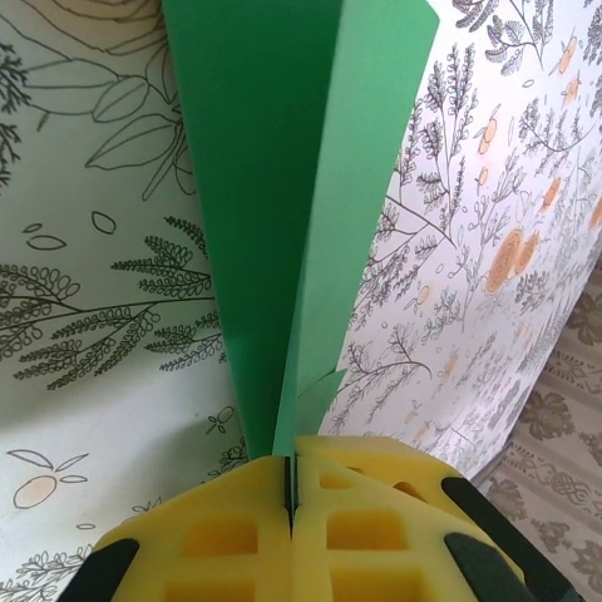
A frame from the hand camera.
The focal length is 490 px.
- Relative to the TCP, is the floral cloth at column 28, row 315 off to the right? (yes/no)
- no
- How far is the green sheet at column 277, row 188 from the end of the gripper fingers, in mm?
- About 60 millimetres straight-line.
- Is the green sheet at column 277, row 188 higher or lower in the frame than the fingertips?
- The green sheet at column 277, row 188 is higher in the frame.
